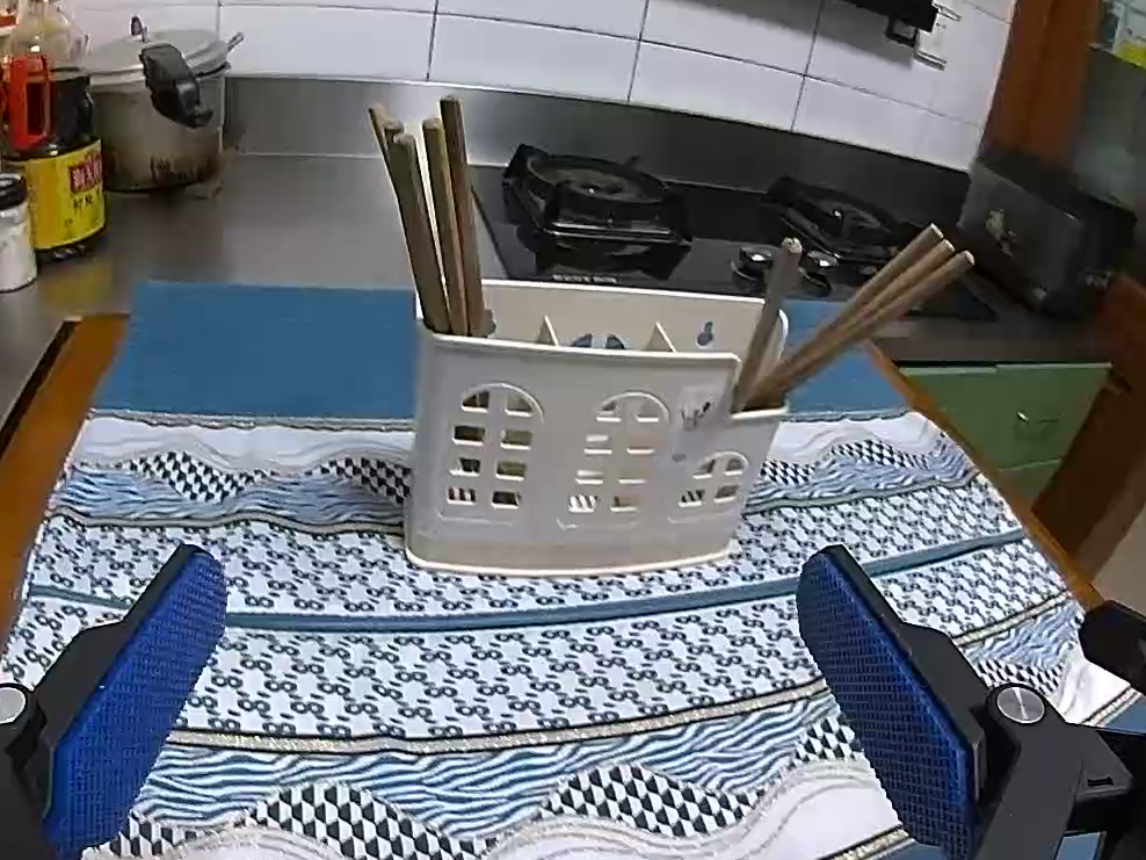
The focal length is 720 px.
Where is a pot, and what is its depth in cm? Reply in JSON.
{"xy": [158, 89], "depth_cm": 70.1}
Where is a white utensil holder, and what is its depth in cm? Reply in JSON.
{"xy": [577, 440], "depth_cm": 33.3}
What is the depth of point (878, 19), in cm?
109.5
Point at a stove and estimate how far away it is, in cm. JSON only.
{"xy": [590, 219], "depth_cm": 87.9}
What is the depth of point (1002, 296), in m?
0.984
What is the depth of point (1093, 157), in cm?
104.4
